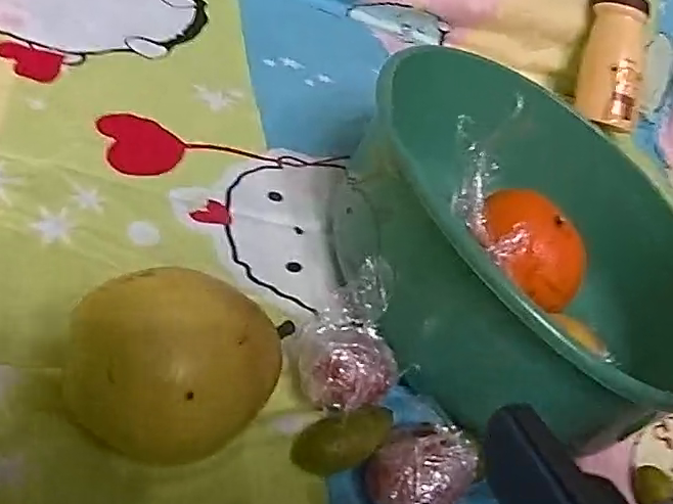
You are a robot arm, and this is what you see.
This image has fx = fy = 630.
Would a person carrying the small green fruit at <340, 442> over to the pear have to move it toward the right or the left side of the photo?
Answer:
left
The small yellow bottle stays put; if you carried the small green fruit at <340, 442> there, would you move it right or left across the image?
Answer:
right
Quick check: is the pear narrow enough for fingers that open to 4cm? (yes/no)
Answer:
no
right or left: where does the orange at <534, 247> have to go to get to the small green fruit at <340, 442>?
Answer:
left
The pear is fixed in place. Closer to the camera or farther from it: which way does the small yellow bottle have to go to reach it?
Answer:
closer
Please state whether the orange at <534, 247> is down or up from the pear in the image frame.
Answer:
up
